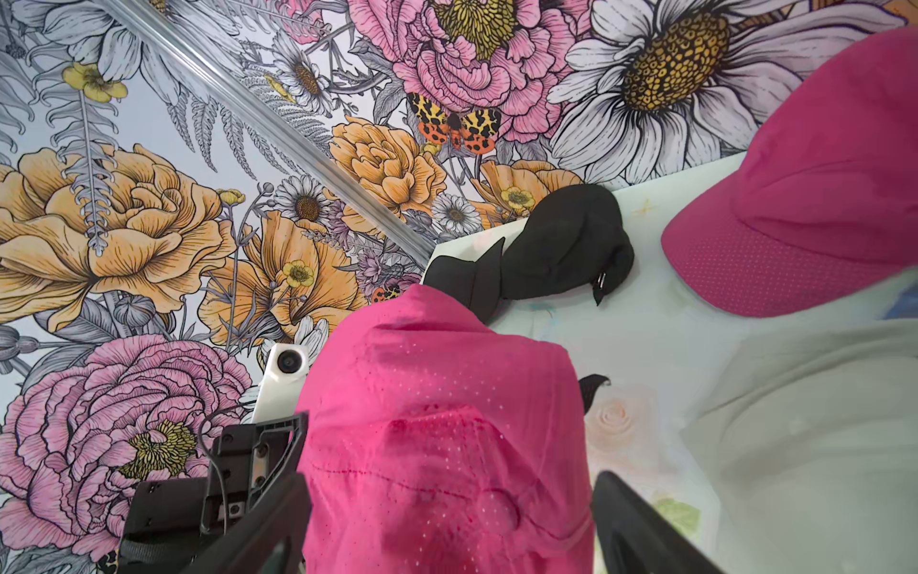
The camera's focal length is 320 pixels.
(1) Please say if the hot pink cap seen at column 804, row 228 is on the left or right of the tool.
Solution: right
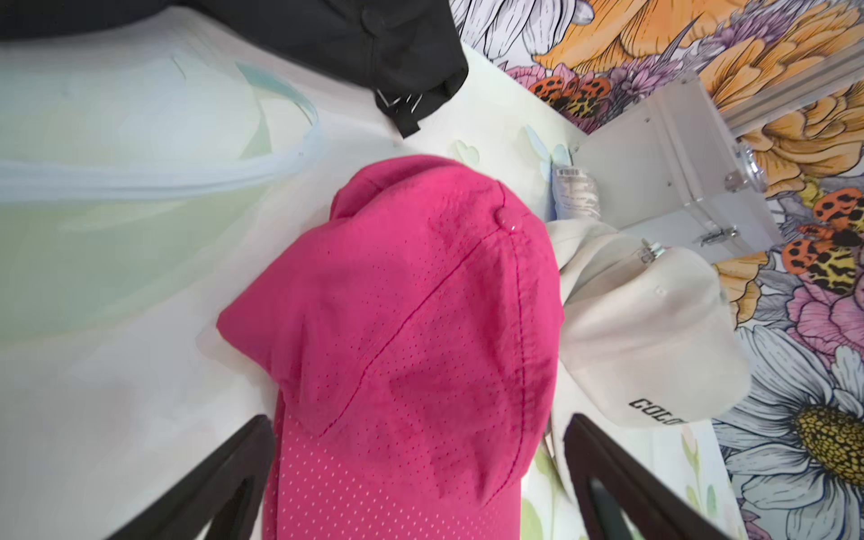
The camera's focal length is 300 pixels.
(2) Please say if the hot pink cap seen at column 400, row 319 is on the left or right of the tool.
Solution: left
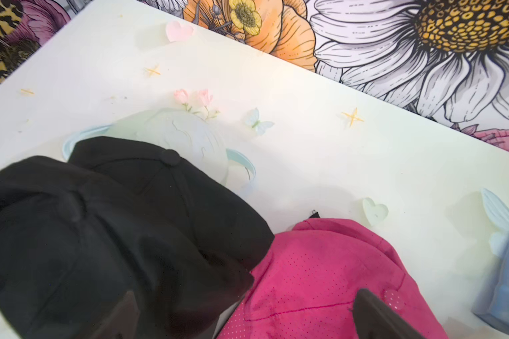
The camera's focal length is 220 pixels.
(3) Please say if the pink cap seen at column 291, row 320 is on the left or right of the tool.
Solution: right
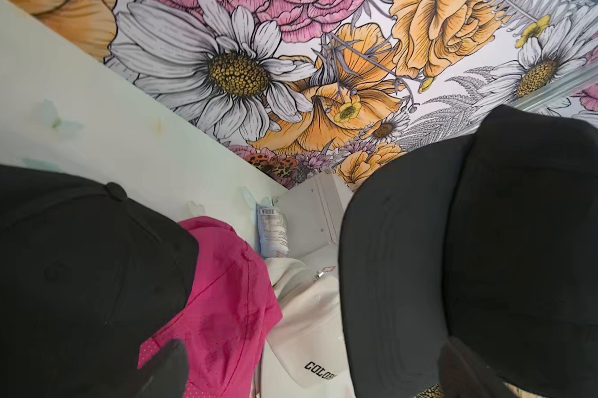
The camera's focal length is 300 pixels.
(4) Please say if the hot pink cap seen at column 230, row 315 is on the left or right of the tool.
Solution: left
